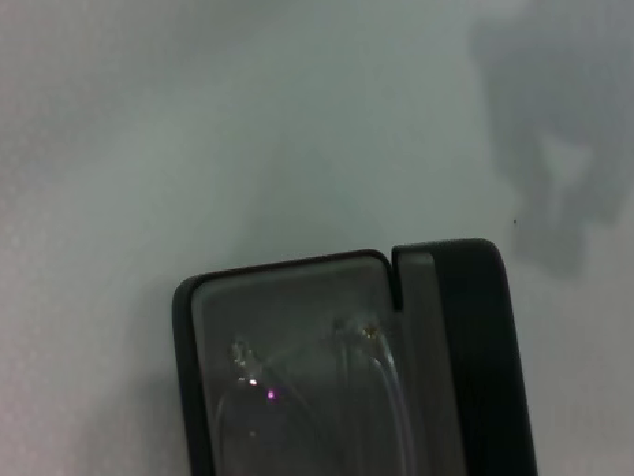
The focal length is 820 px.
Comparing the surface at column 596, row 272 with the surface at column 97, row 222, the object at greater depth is the surface at column 596, row 272.
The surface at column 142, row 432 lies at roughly 230 millimeters from the camera.
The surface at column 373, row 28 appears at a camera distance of 276 millimeters.
